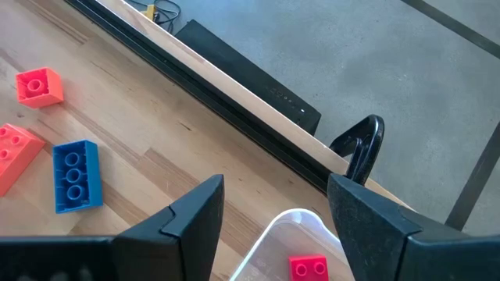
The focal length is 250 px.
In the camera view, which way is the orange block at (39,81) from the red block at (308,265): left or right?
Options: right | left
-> left
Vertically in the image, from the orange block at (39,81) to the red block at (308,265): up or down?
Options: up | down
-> down
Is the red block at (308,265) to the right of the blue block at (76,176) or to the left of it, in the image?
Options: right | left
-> right
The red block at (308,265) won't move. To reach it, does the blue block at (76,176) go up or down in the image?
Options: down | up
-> down
